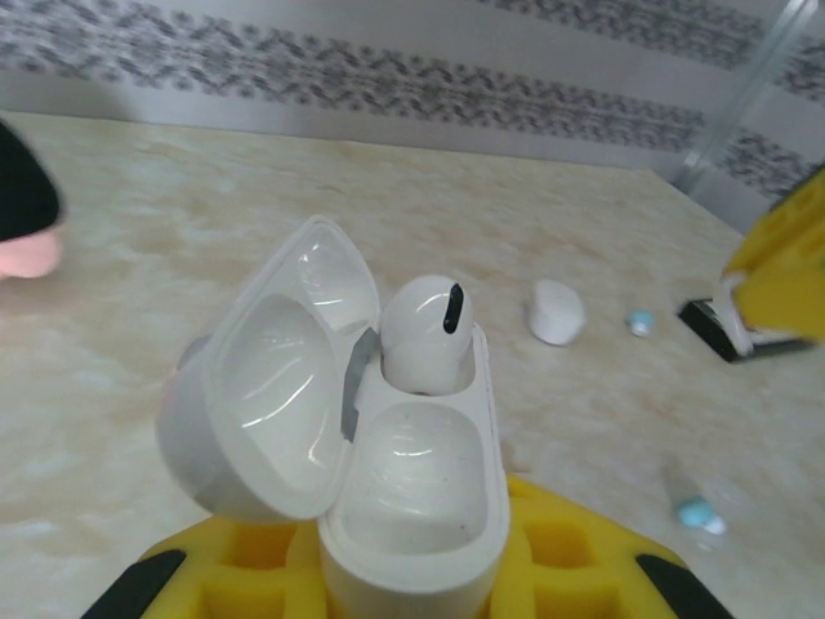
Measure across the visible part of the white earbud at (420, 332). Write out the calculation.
Actual size: about 1.5 cm
Endpoints: (380, 328), (469, 339)
Size in the image = sqrt((469 - 380)^2 + (339 - 328)^2) = 90 px
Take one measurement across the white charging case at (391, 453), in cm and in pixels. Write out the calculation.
Actual size: about 4.1 cm
Endpoints: (212, 323), (505, 536)
Size in the image = sqrt((505 - 212)^2 + (536 - 323)^2) = 362 px
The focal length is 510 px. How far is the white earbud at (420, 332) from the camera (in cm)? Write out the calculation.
Depth = focal length * actual size / size in the image = 510 * 1.5 / 90 = 8.5 cm
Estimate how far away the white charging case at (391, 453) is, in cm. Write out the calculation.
Depth = focal length * actual size / size in the image = 510 * 4.1 / 362 = 5.8 cm
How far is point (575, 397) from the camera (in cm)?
35.7
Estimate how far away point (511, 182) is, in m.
0.63
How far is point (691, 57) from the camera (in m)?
0.71
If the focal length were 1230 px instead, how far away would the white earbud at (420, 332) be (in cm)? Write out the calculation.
Depth = focal length * actual size / size in the image = 1230 * 1.5 / 90 = 20.5 cm
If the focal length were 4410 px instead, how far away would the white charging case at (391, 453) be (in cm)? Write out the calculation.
Depth = focal length * actual size / size in the image = 4410 * 4.1 / 362 = 49.9 cm
